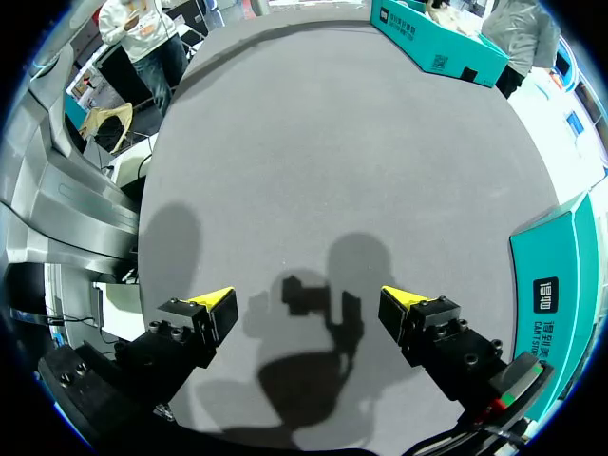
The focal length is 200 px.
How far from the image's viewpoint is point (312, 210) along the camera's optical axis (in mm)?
246

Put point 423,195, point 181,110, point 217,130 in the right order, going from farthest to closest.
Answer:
point 181,110 > point 217,130 > point 423,195

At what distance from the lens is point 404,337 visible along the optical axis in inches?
2.86

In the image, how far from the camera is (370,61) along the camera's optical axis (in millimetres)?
337

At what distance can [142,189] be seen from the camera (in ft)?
1.861

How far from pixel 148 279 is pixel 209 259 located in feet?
0.427

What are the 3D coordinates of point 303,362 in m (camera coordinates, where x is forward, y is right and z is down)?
(0.193, -0.005, 0.169)

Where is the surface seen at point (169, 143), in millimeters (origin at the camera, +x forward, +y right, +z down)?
(308, -272, -147)

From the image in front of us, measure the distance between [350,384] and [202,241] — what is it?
0.871ft

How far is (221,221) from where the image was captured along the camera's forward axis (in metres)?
0.251

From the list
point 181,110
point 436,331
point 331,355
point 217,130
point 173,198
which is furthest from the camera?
point 181,110

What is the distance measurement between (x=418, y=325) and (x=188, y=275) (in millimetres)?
270

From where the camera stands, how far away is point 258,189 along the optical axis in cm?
26.0

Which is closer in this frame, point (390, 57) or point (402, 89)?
point (402, 89)

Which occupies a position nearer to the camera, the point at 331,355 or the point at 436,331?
the point at 436,331

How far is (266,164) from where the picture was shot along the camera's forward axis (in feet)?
0.887

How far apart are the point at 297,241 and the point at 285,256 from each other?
0.076 feet

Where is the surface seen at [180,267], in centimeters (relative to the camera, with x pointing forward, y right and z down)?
(23.7, -18.0, 6.8)

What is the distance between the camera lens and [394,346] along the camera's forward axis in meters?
0.190

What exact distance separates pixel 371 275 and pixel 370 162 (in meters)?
0.148

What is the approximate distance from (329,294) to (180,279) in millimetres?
201

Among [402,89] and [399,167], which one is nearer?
[399,167]

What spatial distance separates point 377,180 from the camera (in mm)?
251
